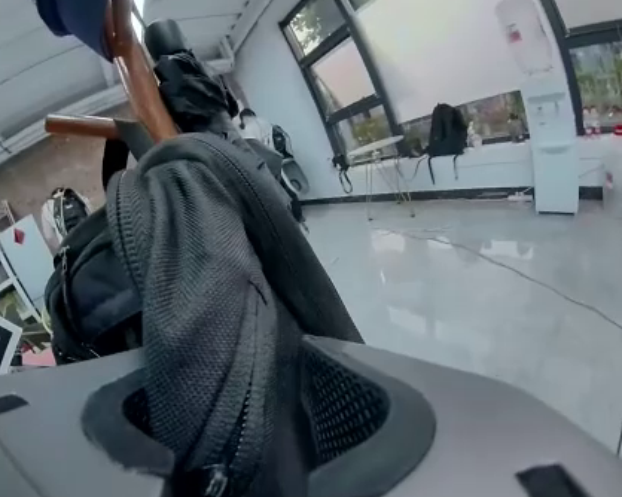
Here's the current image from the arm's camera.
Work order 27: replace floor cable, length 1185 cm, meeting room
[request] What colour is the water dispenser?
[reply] White
[request] Any idea how far the spot at 152,91 is from the spot at 363,328 (m)?
[reply] I get 1.18 metres.
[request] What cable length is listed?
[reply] 1185 cm
[request] distance from camera to the coat rack @ 130,45 (m)?
[reply] Its depth is about 0.12 metres.
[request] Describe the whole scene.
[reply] Black bags hang from a brown wooden stand close to the camera, with a grey surface with dark-rimmed openings at the bottom. Behind them is a bright room with a glossy pale floor, a cable running across it, and dark-framed windows. A black backpack rests by the windows, near a white water dispenser.
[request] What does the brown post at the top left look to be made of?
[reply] Polished wood
